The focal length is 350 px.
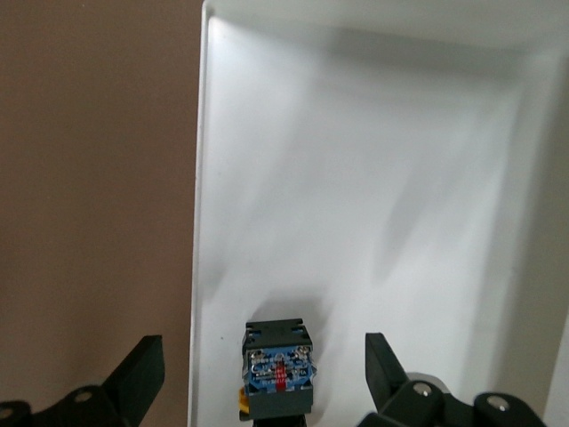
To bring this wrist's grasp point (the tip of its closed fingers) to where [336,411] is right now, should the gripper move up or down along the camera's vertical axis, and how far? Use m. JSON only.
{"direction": "down", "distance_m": 0.063}

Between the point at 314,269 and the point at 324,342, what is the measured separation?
0.046 meters

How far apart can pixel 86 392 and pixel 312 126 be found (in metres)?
0.146

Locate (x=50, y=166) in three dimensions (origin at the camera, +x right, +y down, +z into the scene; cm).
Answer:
(-21.1, -4.3, 30.5)

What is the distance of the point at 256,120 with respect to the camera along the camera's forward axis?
0.575 feet

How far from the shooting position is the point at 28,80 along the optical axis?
288 mm

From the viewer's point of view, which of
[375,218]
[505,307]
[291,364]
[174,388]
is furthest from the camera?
[174,388]

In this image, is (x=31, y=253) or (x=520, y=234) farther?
(x=31, y=253)

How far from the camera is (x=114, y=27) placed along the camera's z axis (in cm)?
28.9

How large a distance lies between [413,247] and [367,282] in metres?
0.033

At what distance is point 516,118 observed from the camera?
7.55 inches

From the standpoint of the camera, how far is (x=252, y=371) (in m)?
0.171

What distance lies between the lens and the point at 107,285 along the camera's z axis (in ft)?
1.095

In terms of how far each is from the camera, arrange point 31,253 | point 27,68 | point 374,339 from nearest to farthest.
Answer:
point 374,339 → point 27,68 → point 31,253

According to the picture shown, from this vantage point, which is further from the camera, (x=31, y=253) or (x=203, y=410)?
(x=31, y=253)

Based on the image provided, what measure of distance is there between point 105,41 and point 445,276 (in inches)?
12.67

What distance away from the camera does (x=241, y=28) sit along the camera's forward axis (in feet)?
0.541

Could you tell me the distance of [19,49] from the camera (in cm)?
28.3

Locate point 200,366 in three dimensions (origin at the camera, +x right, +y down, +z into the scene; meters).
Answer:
(-0.049, 0.087, 0.196)

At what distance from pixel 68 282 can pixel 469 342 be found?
346mm

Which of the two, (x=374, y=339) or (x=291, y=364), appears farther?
(x=291, y=364)

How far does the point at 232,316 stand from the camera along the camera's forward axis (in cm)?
19.3

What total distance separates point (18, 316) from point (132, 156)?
193 mm

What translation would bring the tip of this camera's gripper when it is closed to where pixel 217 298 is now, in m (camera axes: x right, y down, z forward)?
(-0.027, -0.014, 0.026)

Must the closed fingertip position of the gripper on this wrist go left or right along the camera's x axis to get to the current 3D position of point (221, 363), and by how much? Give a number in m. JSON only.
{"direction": "left", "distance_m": 0.027}

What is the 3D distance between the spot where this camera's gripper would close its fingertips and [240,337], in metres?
0.037

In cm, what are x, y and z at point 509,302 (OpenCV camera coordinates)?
(13.9, 5.4, 21.2)
